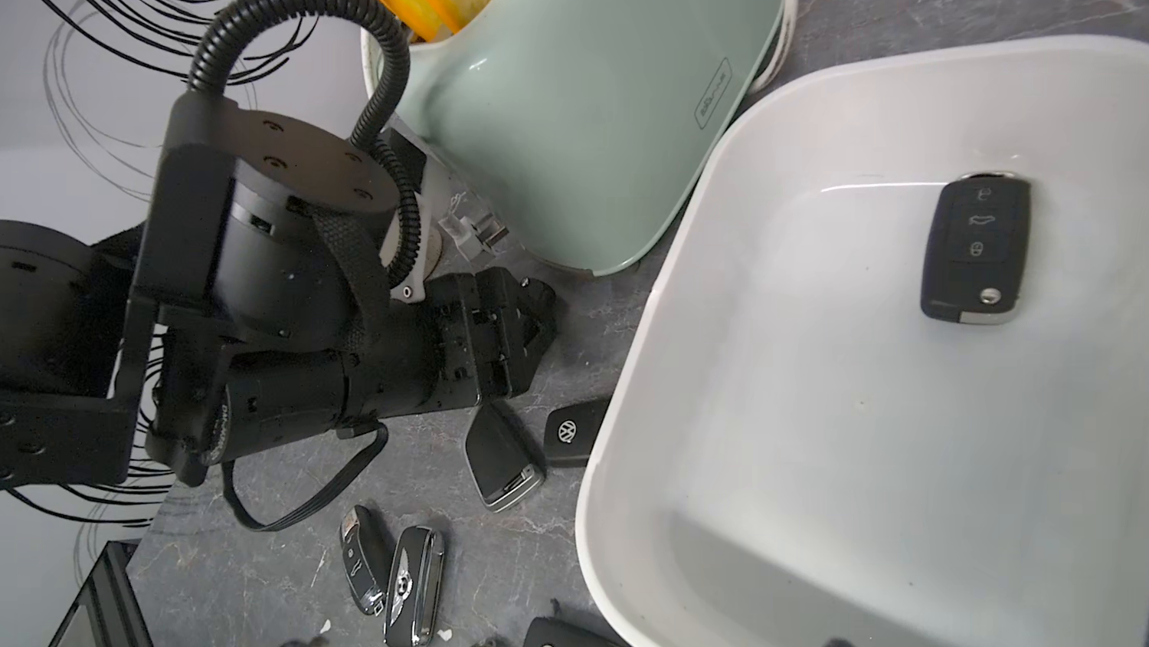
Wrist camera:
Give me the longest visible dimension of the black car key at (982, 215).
Roughly 6.7cm.
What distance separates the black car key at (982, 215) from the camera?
Maybe 21.8cm.
